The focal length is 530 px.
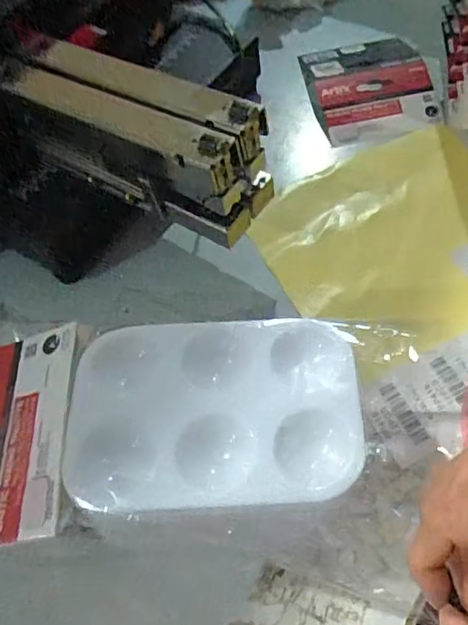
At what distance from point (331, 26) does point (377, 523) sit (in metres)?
0.469

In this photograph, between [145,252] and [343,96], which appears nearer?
[145,252]

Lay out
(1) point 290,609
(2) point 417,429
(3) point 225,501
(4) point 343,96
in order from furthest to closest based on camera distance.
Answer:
(4) point 343,96, (2) point 417,429, (1) point 290,609, (3) point 225,501

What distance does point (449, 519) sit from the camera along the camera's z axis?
18.7cm

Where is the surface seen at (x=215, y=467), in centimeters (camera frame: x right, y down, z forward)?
(-0.7, 6.4, 21.3)

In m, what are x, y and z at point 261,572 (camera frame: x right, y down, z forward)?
(0.015, 0.147, 0.285)

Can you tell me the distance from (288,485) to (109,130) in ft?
0.771

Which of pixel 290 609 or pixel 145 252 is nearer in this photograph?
pixel 290 609

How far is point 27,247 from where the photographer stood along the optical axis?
41.7 centimetres

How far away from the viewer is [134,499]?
209mm

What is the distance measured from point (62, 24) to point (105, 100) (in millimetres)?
189

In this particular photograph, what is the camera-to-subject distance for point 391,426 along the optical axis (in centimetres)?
32.0

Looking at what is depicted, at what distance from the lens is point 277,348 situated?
24.2 cm

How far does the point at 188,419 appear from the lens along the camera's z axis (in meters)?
0.226

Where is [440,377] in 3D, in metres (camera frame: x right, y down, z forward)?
(0.136, 0.043, 0.333)

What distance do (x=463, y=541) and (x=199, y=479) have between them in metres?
0.105

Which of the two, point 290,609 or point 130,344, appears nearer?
point 130,344

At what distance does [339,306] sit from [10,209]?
9.84 inches

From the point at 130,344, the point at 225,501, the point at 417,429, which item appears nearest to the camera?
the point at 225,501

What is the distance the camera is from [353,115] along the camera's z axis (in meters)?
0.461

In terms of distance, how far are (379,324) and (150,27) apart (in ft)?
1.083

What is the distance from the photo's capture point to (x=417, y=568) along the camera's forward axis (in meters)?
0.192

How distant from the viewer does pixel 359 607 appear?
0.882ft
